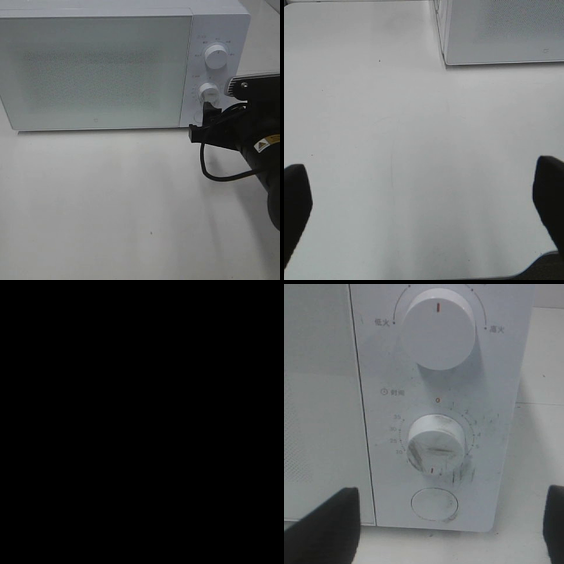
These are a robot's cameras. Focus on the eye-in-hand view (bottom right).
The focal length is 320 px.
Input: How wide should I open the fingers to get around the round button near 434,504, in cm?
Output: I'd say 3.5 centimetres.
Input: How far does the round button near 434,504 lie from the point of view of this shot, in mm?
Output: It's 246 millimetres away.
